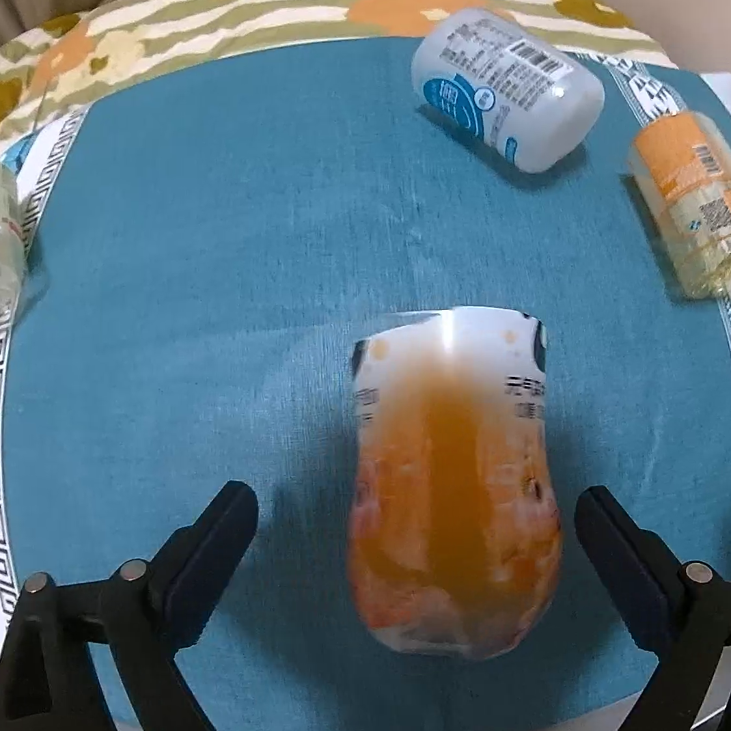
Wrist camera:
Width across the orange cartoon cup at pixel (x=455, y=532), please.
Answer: 48 mm
